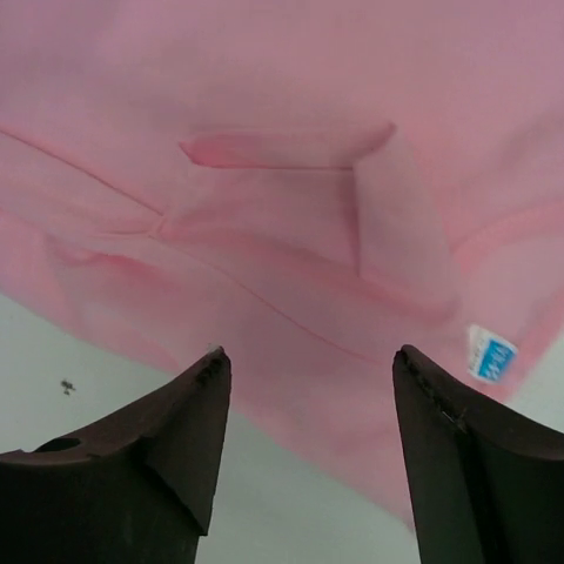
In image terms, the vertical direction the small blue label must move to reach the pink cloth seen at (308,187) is up.
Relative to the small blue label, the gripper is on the left.
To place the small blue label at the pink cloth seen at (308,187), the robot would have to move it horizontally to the left in the image.
